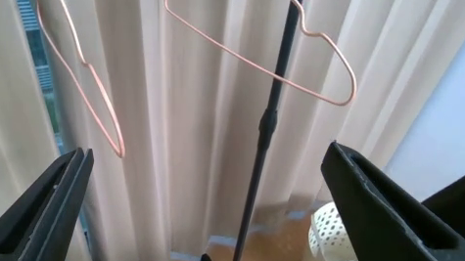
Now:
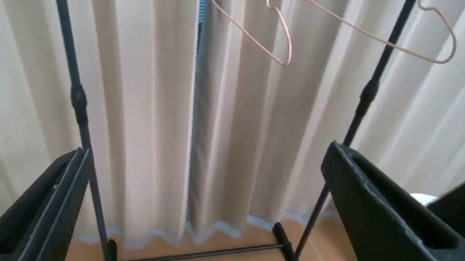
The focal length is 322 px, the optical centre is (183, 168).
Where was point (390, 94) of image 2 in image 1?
[293, 107]
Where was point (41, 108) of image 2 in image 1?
out of view
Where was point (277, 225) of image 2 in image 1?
[204, 257]
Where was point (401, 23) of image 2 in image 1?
[287, 52]
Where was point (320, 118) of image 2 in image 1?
[227, 143]
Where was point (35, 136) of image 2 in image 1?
out of view
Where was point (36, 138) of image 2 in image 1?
out of view
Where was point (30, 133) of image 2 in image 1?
out of view
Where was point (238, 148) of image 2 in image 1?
[139, 195]
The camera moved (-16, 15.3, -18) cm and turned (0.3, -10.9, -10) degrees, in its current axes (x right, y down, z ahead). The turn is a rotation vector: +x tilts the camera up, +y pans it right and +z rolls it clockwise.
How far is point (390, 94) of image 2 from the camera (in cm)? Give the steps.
Match in image 1: (293, 107)
Lens distortion: small
With the camera's turn undone = (293, 107) rotated by (-0.3, 10.9, 10) degrees = (377, 131)
Parallax in y = 131 - 94 = 37 px
Pixels from centre = 131 - 168 = -37 px
Depth = (focal length * move down - pixels from centre * move ahead) / parallax = (322 * 15.3 - (-37) * (-18)) / 37 = (4926.6 - 666) / 37 = 4260.6 / 37 = 115.2 cm
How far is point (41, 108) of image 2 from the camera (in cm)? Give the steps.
Match in image 1: out of view, so can't triangulate
Depth ≈ 94.8 cm
